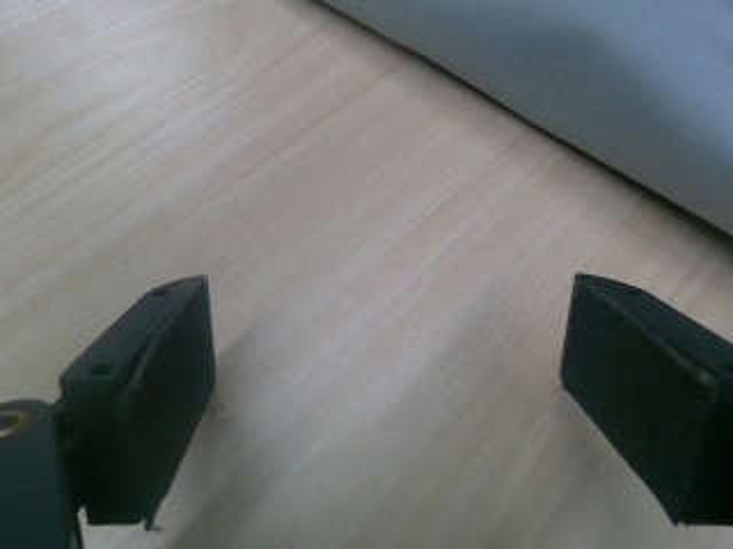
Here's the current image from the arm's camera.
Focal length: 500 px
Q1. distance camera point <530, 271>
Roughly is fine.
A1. 13 cm.

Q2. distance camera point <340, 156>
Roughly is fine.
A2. 14 cm.

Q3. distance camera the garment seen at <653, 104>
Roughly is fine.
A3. 13 cm.

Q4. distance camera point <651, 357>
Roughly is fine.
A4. 7 cm.

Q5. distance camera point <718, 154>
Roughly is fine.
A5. 12 cm.

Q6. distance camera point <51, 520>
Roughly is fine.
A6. 5 cm.

